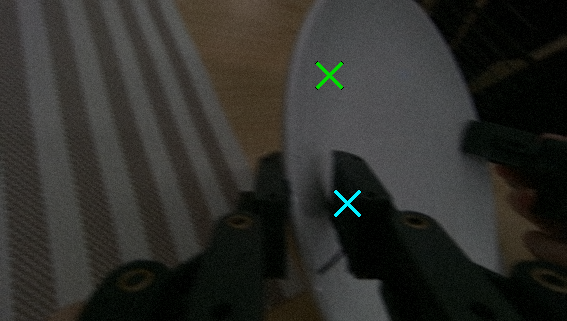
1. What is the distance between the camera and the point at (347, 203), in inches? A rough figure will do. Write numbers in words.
three inches
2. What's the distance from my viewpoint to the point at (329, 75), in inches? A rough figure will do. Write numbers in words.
five inches
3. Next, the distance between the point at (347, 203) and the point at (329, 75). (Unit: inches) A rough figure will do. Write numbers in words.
three inches
